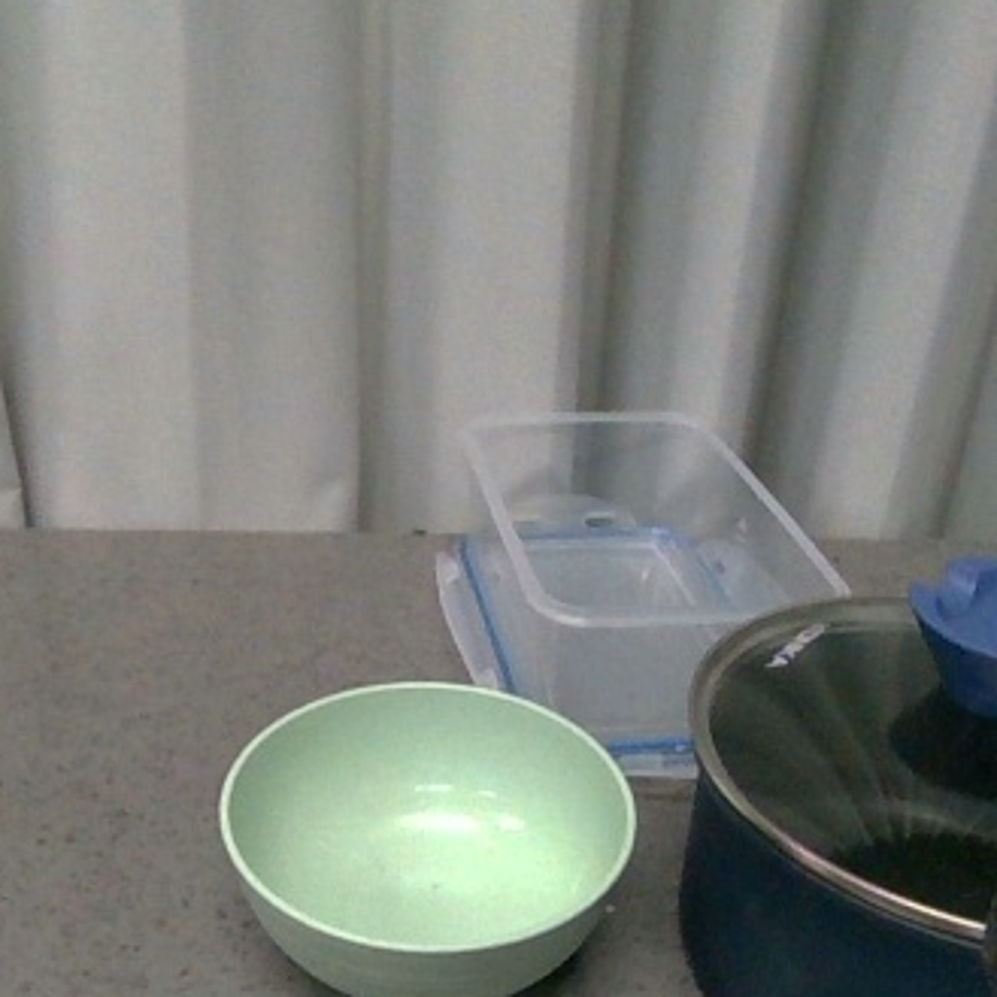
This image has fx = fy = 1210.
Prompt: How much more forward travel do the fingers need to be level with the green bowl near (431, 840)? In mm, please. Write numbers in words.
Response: two hundred seventy-nine millimetres

